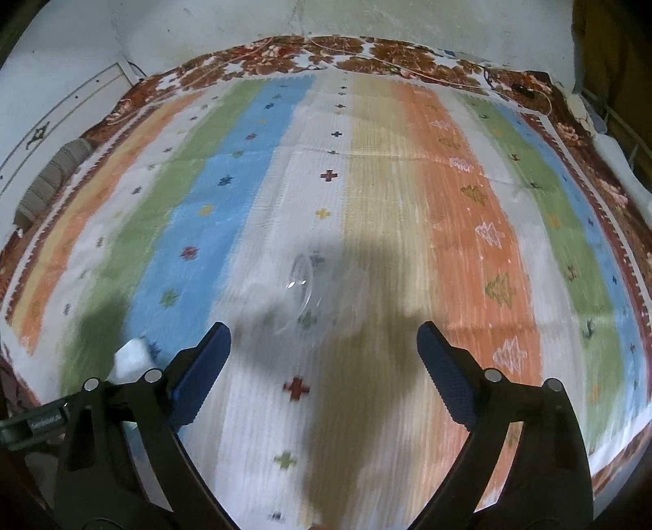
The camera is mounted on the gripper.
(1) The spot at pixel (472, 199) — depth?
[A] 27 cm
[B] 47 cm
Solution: A
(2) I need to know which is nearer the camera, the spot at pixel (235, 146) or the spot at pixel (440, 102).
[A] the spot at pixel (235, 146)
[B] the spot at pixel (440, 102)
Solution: A
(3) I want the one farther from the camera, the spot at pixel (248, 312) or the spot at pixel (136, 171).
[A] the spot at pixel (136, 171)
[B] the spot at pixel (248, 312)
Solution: A
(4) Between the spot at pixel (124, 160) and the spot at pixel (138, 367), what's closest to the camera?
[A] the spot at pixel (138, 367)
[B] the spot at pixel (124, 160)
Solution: A
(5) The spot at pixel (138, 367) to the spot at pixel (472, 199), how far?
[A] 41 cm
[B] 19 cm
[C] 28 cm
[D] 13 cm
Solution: A
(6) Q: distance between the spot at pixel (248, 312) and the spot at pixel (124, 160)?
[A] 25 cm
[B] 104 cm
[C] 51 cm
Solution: C
